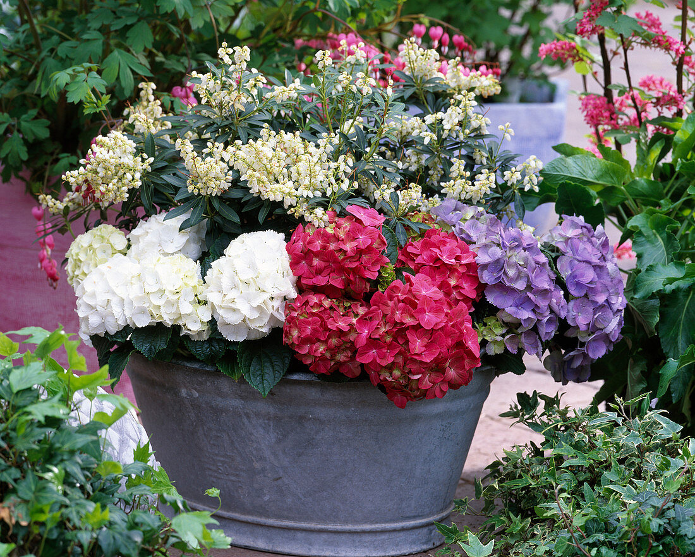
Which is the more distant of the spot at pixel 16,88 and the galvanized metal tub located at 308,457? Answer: spot at pixel 16,88
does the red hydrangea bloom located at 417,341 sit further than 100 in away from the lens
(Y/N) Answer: N
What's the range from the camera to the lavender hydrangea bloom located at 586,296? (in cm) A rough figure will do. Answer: 162
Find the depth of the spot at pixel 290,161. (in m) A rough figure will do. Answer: 1.61
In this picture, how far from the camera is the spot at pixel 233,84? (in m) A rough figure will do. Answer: 1.65
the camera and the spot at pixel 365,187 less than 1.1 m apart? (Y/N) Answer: N
